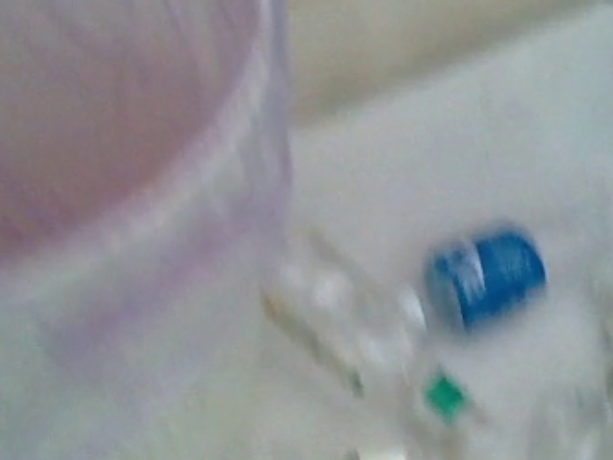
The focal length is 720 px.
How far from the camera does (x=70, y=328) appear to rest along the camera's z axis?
227 mm

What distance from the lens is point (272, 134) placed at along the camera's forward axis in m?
0.275

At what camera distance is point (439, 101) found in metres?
0.687

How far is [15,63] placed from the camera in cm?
41.4

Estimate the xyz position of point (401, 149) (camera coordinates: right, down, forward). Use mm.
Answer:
(85, -71, 650)

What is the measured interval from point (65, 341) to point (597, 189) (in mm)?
519

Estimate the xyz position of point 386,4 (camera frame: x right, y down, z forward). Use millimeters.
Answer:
(71, -197, 650)

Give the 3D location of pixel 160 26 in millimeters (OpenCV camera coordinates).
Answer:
(-72, -101, 377)

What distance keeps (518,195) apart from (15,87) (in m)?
0.400

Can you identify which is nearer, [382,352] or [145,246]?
[145,246]

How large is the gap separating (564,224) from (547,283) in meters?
0.048

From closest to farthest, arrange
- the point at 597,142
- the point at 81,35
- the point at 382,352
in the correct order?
the point at 81,35 < the point at 382,352 < the point at 597,142

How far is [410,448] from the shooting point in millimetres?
478

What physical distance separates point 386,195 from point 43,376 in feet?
1.376

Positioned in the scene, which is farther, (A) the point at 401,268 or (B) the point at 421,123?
(B) the point at 421,123

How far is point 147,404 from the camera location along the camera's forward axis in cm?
26.9

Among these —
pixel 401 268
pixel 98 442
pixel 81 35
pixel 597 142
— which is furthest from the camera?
pixel 597 142

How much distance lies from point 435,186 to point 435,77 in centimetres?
14.0

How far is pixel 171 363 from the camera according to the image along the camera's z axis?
268 millimetres

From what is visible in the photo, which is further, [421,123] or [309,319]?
[421,123]

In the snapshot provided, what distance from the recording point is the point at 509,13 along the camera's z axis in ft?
2.509

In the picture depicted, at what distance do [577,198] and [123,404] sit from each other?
0.472 meters

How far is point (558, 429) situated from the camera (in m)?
0.444
